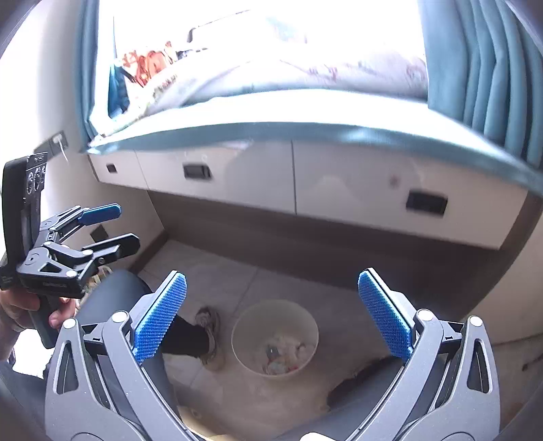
* **pixel (x=443, y=269) distance from viewpoint:** 564 mm.
* **pixel (x=396, y=151) vs pixel (x=236, y=48) nearer:** Pixel (x=396, y=151).
* **pixel (x=280, y=288) range from camera:** 924 mm.
* **pixel (x=265, y=274) to pixel (x=236, y=48) straight line:** 1053 mm.
* **pixel (x=432, y=132) distance from lens:** 198 mm.
